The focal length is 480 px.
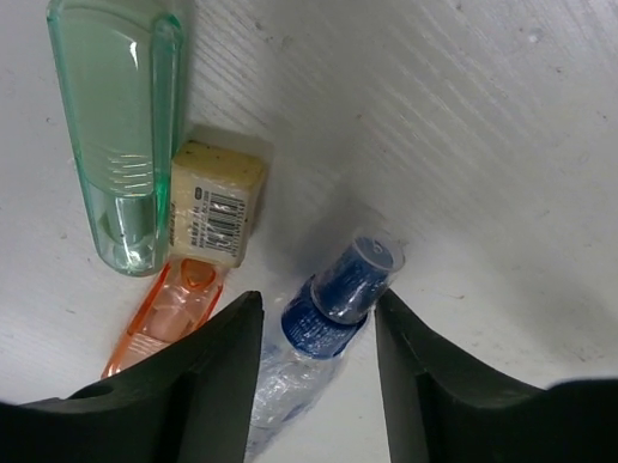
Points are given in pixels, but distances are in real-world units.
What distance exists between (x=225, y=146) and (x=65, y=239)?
7.1 centimetres

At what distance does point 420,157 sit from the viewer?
0.411 feet

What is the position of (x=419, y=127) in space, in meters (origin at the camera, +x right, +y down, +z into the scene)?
(0.028, -0.027, 0.120)

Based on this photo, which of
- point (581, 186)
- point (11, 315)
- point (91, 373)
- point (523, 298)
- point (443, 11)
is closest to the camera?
point (443, 11)

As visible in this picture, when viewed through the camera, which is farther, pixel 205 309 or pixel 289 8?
pixel 205 309

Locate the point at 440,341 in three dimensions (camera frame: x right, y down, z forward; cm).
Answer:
(2.7, 2.3, 9.6)

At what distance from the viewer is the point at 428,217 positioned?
138 millimetres

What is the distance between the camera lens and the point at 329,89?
0.380 feet

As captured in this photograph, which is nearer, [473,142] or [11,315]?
[473,142]

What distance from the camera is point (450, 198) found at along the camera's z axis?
0.13m

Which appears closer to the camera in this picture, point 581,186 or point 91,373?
point 581,186

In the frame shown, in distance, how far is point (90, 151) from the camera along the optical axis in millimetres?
122

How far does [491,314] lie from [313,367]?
6.6 centimetres

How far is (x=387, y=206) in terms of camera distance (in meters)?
0.14

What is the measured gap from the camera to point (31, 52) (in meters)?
0.12

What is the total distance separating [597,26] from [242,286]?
126mm

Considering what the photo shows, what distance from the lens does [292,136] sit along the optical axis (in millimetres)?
126

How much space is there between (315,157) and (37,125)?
7.6 centimetres

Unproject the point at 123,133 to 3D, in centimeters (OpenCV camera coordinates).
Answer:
(-4.4, -2.4, 11.6)

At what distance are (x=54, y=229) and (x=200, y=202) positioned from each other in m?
0.06

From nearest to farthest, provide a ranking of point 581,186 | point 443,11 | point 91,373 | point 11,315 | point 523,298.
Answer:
point 443,11
point 581,186
point 523,298
point 11,315
point 91,373

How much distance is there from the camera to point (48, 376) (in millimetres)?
221

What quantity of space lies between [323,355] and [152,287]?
0.07 meters
